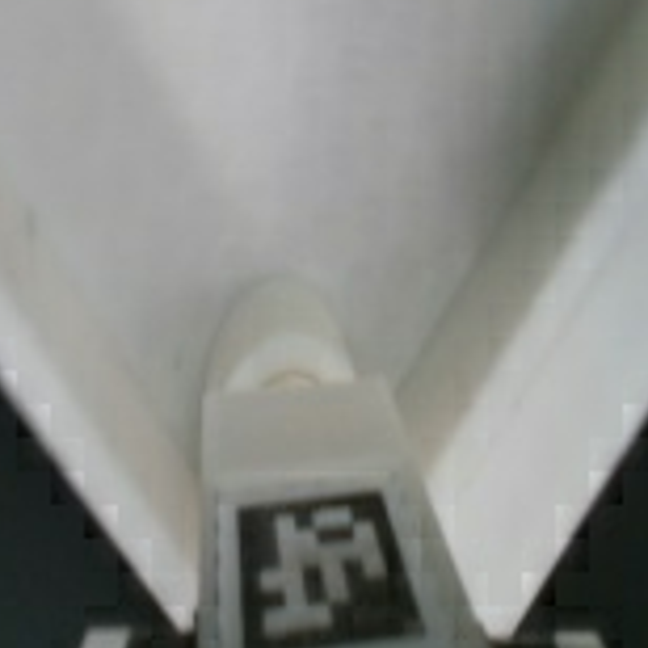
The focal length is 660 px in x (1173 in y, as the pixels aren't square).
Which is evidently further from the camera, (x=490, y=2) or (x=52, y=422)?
(x=490, y=2)

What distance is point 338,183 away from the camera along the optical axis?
0.475 ft

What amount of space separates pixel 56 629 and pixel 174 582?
4.2 cm

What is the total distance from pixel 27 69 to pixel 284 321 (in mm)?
59

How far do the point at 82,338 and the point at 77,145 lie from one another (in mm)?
23

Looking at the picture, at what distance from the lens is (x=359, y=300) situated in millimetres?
149

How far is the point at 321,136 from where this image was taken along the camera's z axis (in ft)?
0.469

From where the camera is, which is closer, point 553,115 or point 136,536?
point 136,536

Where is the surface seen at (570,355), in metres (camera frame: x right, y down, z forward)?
(0.047, 0.003, 0.129)

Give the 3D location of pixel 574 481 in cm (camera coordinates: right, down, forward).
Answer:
(4.8, 1.7, 13.1)

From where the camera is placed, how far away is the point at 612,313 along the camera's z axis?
0.128 m

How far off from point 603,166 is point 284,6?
65 millimetres

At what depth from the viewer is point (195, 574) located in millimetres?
127

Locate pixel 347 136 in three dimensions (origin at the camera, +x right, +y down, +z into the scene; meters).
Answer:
(0.005, -0.023, 0.144)

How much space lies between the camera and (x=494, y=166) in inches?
5.88

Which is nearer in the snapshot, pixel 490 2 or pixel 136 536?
pixel 136 536

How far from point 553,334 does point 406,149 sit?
0.126 feet

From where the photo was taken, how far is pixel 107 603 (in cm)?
15.1

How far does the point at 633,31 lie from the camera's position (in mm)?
143

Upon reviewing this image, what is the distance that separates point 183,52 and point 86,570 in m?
0.069

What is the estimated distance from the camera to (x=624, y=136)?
0.128 meters
